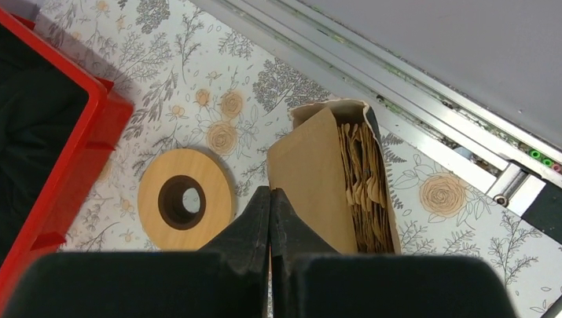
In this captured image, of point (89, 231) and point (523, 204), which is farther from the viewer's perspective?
point (89, 231)

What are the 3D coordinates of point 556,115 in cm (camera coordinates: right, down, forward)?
(25.5, -4.1, 31.6)

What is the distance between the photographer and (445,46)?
347 mm

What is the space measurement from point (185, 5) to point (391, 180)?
0.317 m

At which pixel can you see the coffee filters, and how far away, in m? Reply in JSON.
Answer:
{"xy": [365, 181], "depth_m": 0.232}

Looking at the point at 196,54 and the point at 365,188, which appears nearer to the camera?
the point at 365,188

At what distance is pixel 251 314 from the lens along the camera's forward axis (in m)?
0.056

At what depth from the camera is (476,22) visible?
335 mm

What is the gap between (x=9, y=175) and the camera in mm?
390

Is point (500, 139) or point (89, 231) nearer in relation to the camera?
point (500, 139)

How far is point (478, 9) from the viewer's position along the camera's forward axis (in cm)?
33.4

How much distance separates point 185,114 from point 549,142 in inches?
15.03

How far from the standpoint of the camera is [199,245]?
368 mm

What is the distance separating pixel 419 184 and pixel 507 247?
91 millimetres

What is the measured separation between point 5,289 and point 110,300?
493 mm

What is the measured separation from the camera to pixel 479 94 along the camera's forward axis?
1.127 feet

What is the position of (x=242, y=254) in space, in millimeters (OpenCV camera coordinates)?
(-9, 21, 77)

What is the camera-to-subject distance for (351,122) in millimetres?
236
